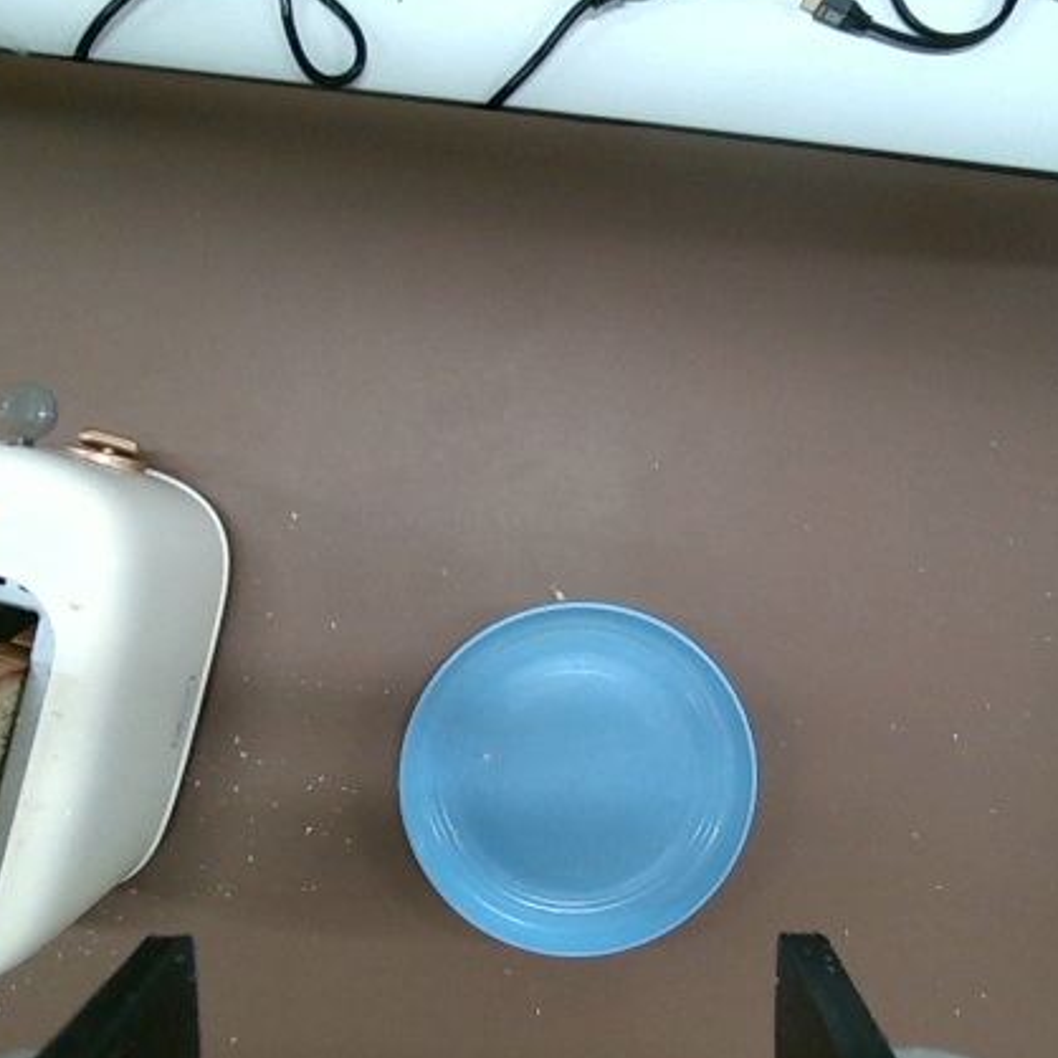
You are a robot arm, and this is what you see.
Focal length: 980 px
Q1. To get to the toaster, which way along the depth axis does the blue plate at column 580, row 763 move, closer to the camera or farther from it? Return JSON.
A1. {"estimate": "closer"}

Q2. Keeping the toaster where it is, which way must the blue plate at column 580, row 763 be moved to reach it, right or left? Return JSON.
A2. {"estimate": "left"}

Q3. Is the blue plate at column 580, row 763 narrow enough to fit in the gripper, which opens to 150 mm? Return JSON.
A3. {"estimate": false}

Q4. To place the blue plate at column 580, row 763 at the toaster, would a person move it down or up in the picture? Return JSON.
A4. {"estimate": "up"}

